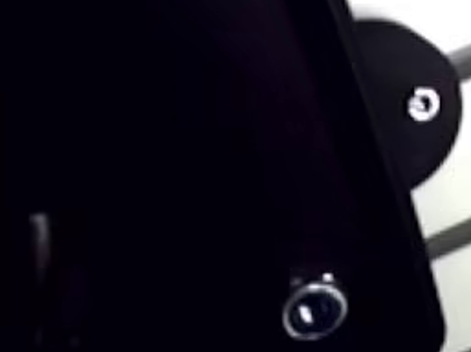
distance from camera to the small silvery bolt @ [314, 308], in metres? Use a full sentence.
In camera coordinates, the small silvery bolt @ [314, 308] has a depth of 0.182 metres.
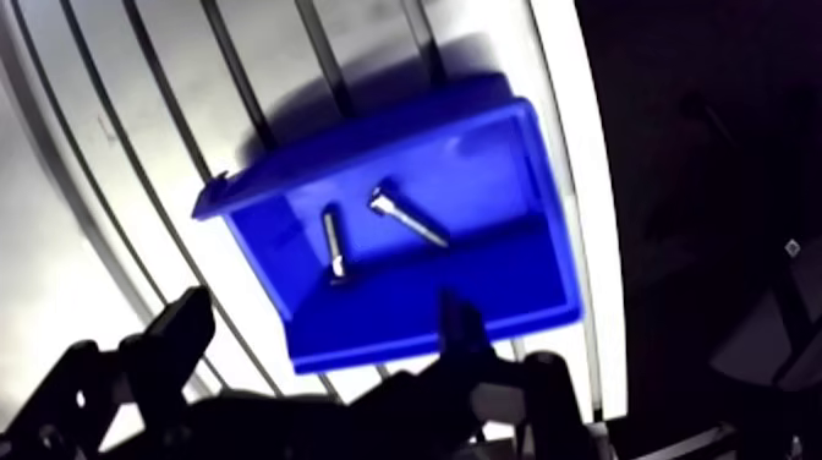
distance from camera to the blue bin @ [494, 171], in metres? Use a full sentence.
In camera coordinates, the blue bin @ [494, 171] has a depth of 0.240 metres.
